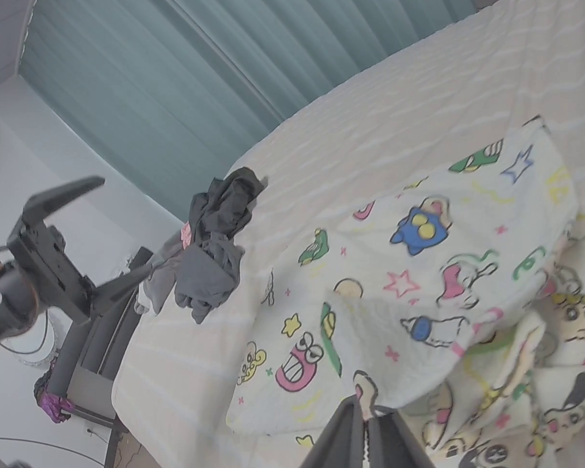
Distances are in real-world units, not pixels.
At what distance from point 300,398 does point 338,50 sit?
1601 mm

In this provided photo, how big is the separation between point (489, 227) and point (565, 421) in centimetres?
11.4

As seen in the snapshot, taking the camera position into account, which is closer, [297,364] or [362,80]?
[297,364]

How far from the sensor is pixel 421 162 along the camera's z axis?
27.8 centimetres

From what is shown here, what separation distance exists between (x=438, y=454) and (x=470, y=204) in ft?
0.497

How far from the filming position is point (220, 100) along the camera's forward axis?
162.0cm

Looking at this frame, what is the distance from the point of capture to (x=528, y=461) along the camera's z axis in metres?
0.047

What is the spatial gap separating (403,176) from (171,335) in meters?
0.591

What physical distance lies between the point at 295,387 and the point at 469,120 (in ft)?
1.183

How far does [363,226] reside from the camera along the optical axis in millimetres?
226

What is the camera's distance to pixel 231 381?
281 millimetres

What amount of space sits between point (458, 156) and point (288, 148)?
667 millimetres

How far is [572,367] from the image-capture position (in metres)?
0.061

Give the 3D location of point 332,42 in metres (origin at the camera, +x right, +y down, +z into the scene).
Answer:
(0.161, -1.072, 1.227)

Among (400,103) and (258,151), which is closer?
(400,103)

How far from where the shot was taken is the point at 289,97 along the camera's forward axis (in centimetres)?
152.8

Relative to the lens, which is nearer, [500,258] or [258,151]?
[500,258]

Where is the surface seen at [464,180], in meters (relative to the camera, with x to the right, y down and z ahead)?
(0.121, -0.043, 0.152)

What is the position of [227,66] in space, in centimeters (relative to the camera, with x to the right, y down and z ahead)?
(-43.9, -102.4, 144.1)

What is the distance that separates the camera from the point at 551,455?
44mm

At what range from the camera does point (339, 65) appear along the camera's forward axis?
4.297 feet

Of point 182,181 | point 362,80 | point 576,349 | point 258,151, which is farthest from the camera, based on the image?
point 182,181

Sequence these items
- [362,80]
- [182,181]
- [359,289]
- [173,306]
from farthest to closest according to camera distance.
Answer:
1. [182,181]
2. [362,80]
3. [173,306]
4. [359,289]
